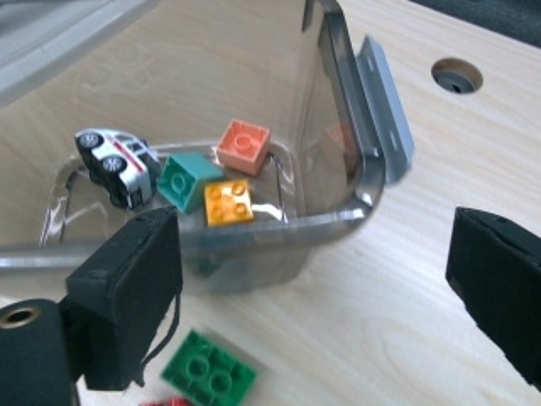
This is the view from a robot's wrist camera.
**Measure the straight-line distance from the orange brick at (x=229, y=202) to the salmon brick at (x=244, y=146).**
~0.052 m

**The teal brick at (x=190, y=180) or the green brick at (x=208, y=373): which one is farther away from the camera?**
the teal brick

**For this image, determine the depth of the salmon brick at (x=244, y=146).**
~0.287 m

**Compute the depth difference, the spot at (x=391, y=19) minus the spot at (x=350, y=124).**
~0.230 m

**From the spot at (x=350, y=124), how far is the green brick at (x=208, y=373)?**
~0.161 m

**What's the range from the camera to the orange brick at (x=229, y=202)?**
~0.260 m

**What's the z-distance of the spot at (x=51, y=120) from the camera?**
~0.296 m

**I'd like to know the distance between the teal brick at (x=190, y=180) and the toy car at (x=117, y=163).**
~0.050 m

